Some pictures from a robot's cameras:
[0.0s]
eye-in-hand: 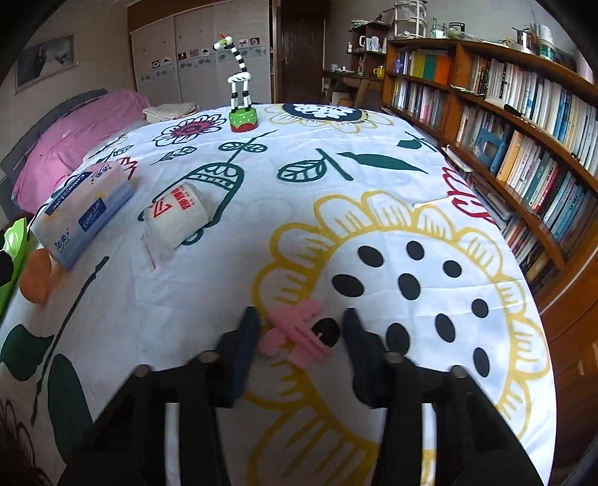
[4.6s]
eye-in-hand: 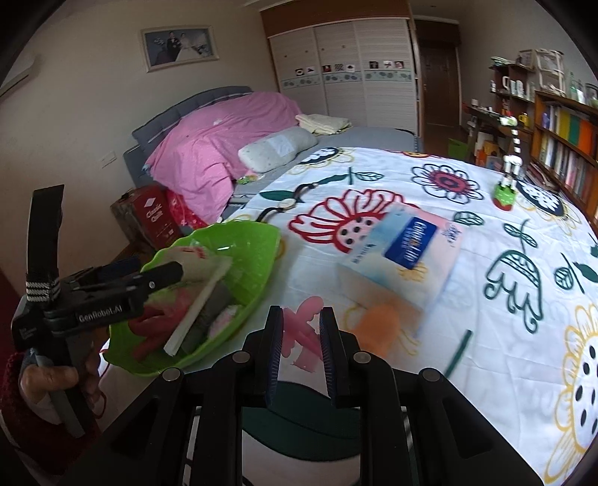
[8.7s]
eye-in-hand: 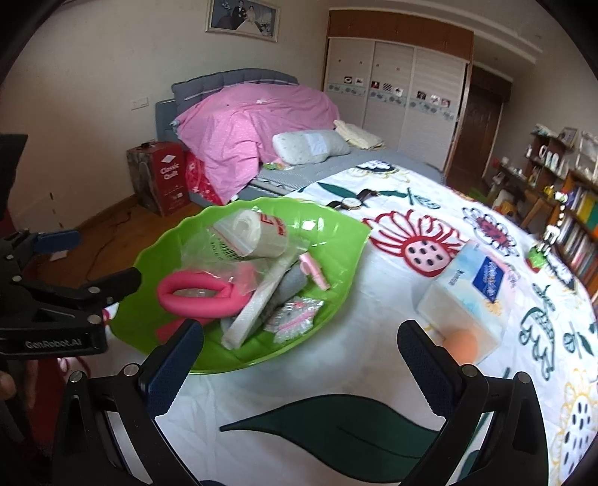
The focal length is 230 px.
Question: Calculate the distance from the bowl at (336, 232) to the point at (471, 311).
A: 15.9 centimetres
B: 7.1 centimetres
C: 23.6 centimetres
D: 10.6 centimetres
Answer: A: 15.9 centimetres

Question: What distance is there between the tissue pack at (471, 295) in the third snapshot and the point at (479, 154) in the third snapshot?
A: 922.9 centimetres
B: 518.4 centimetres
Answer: B: 518.4 centimetres

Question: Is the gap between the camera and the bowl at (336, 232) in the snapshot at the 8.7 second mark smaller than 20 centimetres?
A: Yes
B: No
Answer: B: No

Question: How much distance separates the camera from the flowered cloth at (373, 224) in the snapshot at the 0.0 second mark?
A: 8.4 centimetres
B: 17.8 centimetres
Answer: B: 17.8 centimetres

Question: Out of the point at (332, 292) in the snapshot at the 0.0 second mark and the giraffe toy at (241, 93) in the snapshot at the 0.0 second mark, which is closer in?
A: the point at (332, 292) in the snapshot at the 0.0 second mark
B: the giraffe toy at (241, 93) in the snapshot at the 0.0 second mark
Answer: A: the point at (332, 292) in the snapshot at the 0.0 second mark

